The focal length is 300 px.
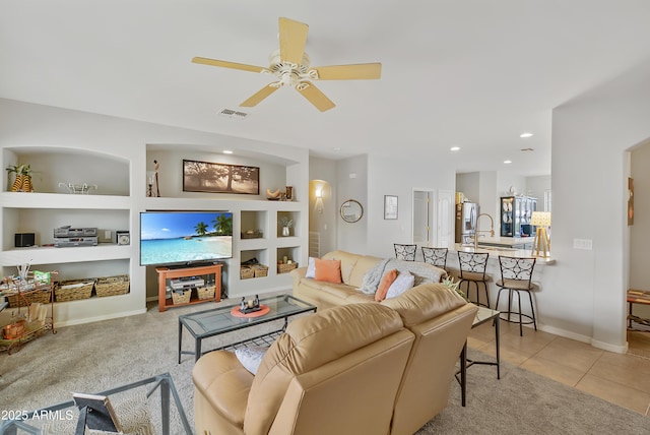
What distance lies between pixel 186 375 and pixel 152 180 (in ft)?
10.3

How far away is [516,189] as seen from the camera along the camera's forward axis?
970 centimetres

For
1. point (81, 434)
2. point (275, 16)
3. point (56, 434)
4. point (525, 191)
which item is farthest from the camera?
point (525, 191)

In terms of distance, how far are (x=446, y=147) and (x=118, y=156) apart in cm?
558

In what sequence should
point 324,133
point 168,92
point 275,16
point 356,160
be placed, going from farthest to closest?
point 356,160, point 324,133, point 168,92, point 275,16

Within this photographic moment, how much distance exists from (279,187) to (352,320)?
517cm

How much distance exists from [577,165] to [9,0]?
17.1 ft

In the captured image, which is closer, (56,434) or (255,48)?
(56,434)

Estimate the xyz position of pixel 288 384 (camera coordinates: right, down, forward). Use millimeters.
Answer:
(-135, 624, 1107)

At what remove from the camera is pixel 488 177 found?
9.19 m

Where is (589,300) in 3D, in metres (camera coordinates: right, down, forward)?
(3.00, 0.94, 3.37)

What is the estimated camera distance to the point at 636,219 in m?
3.88

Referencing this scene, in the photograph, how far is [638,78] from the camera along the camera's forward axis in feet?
9.07

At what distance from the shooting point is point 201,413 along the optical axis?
5.14ft

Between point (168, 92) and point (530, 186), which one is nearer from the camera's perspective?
point (168, 92)

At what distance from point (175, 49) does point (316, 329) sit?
243 centimetres

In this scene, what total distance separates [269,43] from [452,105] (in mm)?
2314

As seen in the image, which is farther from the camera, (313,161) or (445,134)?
(313,161)

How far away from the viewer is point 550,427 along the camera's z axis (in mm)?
2035

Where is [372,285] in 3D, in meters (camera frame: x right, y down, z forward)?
(0.60, 0.86, 3.79)

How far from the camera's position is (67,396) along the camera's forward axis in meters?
2.34

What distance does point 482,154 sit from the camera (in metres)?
6.62

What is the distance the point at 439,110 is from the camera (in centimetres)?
372
